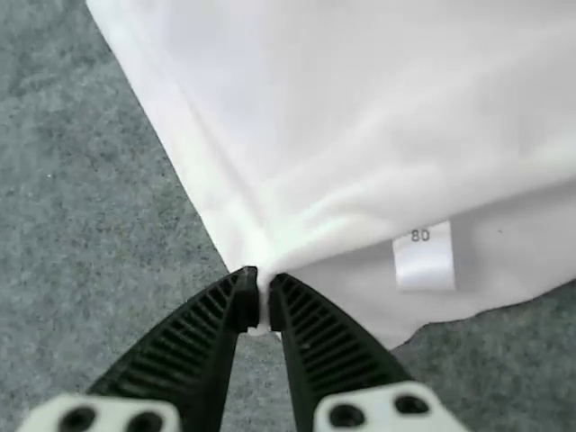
How far is the small white size label at pixel (423, 256) from me, looking through this camera (m)?
0.115
Estimate the real-world distance between the surface at (51, 198) and the small white size label at pixel (423, 256). [m]
0.146
closest to cam between the surface at (203, 415) and the surface at (13, 277)?
surface at (203, 415)
